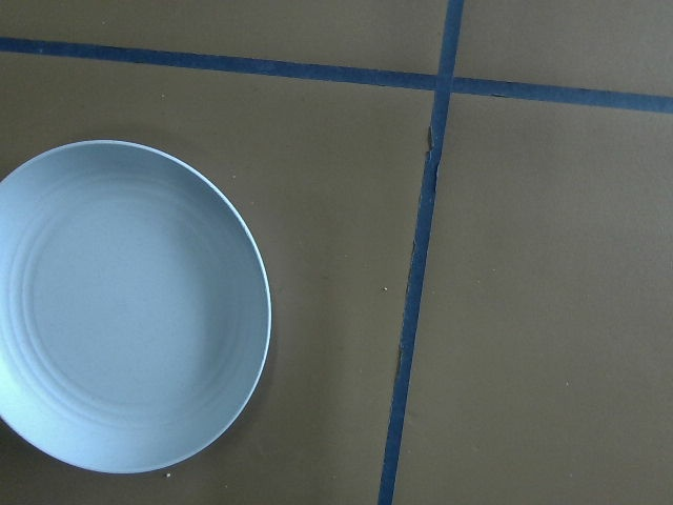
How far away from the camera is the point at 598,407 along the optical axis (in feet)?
1.065

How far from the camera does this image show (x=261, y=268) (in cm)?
31.8

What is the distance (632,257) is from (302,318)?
222 millimetres

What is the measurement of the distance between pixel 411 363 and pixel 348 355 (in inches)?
1.72

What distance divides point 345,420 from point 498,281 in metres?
0.143

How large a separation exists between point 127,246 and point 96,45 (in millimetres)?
143

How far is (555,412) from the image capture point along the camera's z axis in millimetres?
327

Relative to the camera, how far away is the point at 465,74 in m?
0.318

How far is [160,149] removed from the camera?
13.46 inches

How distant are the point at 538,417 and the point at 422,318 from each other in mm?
103

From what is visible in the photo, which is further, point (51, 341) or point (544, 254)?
point (51, 341)

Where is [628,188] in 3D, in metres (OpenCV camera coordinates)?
(0.188, -0.040, 0.313)

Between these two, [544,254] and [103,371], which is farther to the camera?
[103,371]

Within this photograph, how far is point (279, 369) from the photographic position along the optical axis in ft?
1.130

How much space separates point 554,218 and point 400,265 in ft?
0.346

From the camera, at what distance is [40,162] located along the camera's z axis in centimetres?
32.1

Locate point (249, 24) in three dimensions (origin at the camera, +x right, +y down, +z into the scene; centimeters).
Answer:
(-6.0, -15.3, 32.9)

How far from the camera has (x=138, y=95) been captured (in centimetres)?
34.0

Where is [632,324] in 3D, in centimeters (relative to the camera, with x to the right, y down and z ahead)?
(19.4, 4.8, 31.9)

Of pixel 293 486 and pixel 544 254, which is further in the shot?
pixel 293 486

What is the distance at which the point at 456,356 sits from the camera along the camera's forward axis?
33.1cm
